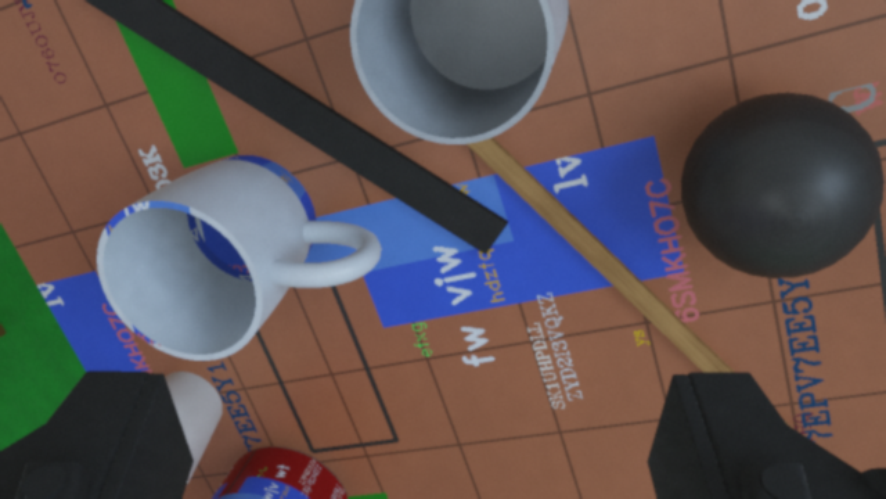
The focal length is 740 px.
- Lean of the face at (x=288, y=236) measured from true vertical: 4 deg
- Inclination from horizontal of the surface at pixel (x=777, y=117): 65 deg
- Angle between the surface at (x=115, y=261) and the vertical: 1 deg
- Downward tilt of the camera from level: 62 deg
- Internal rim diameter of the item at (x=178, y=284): 66 mm
